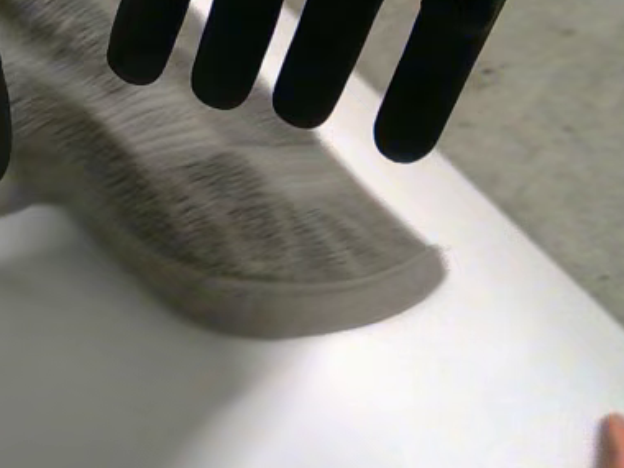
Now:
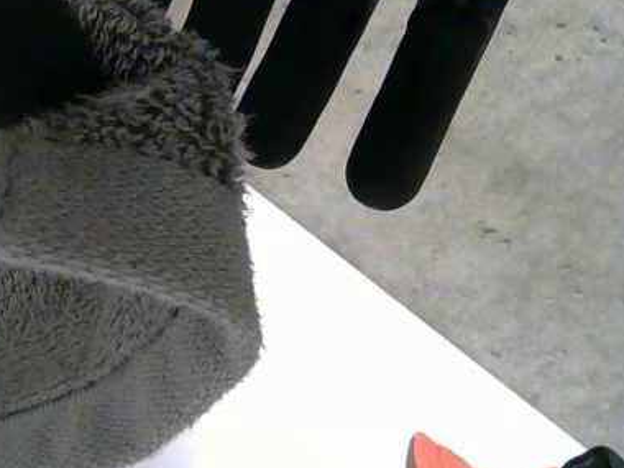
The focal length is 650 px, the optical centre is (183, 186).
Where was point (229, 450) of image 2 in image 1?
[384, 356]
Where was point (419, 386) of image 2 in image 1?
[608, 373]
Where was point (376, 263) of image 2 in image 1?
[559, 238]
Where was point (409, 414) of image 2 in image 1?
[598, 395]
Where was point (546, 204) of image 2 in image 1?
out of view
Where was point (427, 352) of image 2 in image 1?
[617, 344]
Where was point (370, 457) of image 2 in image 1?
[552, 420]
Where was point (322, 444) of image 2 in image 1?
[495, 387]
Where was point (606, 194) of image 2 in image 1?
out of view
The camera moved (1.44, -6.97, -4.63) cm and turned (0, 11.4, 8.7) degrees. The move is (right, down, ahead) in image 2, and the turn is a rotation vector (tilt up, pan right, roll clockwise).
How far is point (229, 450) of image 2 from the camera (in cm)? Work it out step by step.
In image 1: (384, 356)
Lens distortion: small
With the camera's turn undone = (384, 356) rotated by (0, -11.4, -8.7) degrees = (271, 327)
Parallax in y = 327 - 450 = -123 px
Pixels from centre = 327 - 186 = 141 px
Depth = (focal length · move down - pixels from centre · move ahead) / parallax = (650 · (-6.97) - 141 · (-4.63)) / (-123) = (-4530.5 - (-652.83)) / (-123) = -3877.67 / (-123) = 31.5 cm
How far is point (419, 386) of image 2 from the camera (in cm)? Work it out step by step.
In image 1: (608, 373)
Lens distortion: too large to triangulate
Depth ≈ 48.2 cm
